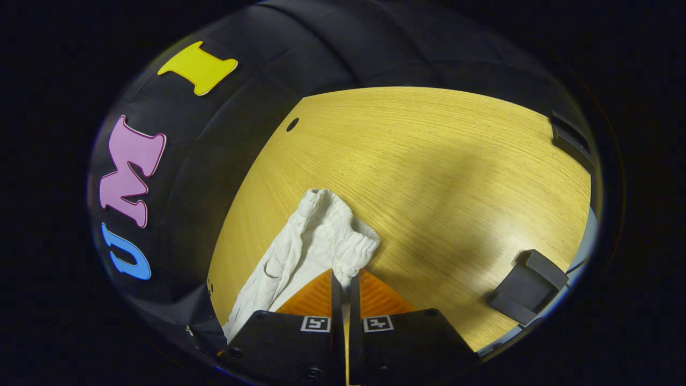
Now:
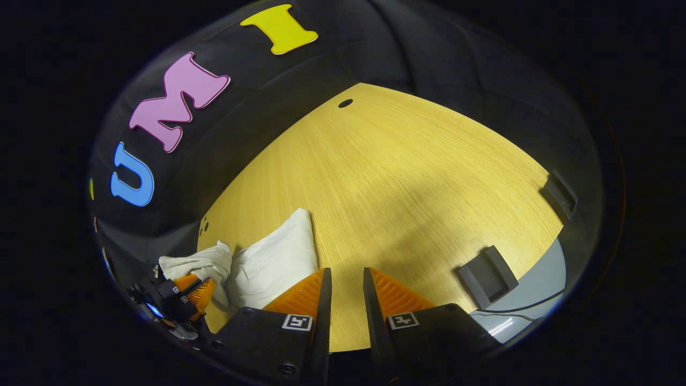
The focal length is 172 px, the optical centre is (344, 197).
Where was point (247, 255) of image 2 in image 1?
hidden
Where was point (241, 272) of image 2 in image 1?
hidden
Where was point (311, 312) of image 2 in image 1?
on the gripper
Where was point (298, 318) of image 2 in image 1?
on the gripper
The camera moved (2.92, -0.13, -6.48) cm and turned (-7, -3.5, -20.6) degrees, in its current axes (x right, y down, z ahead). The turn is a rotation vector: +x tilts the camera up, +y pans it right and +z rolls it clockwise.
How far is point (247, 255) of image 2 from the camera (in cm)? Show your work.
In image 1: hidden, so can't triangulate
Estimated depth: about 34.2 cm
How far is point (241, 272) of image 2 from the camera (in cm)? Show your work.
In image 1: hidden, so can't triangulate
Estimated depth: about 31.6 cm
